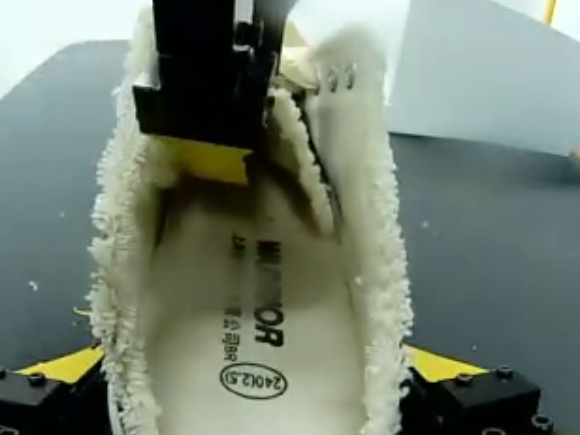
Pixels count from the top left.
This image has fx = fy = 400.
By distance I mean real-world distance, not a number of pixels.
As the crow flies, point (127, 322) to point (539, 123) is 17.6 inches.
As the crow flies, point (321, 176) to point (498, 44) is 10.9 inches.
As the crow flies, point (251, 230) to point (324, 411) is 3.0 inches.
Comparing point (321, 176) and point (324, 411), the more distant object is point (321, 176).
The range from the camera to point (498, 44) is 12.0 inches.
